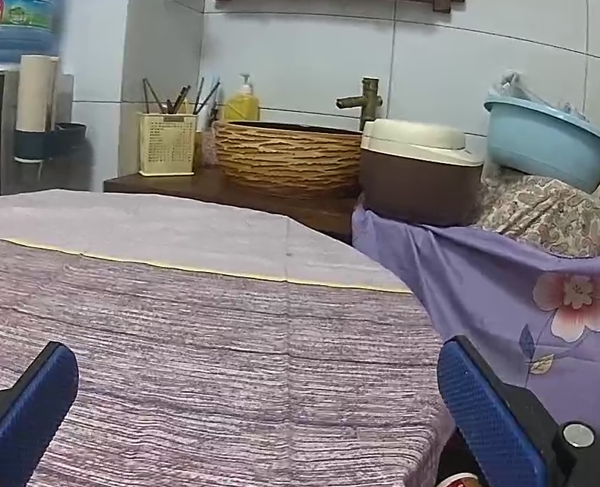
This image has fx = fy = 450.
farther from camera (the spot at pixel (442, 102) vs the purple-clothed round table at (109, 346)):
the spot at pixel (442, 102)
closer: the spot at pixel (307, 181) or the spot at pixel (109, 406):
the spot at pixel (109, 406)
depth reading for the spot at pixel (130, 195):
80.7 centimetres
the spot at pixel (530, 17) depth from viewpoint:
106.8 centimetres
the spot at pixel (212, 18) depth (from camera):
127.4 centimetres
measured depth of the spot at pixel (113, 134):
101.3 centimetres
